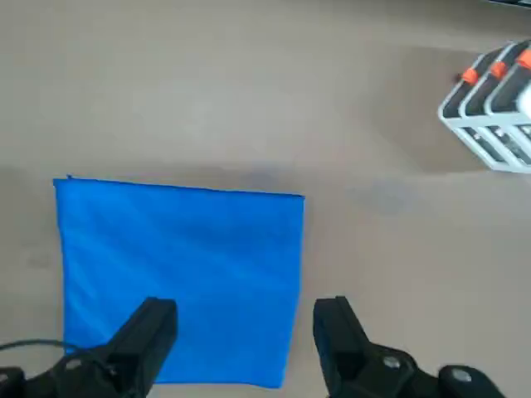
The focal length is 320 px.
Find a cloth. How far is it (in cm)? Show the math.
Pixel: (218, 252)
Endpoints: (64, 276), (298, 294)
Apparent span = √((298 − 64)² + (294 − 276)²) = 235 px
Real span ≈ 37.6 cm
Depth = focal length × real span ÷ apparent span = 320 × 37.6 ÷ 235 = 51.2 cm
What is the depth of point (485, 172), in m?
0.577
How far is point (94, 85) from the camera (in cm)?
45.5
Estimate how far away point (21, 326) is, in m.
0.503
